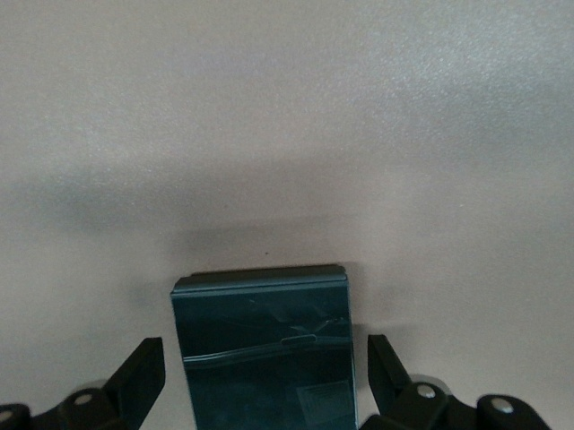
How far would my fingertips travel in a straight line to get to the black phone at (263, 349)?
Roughly 2.6 centimetres.
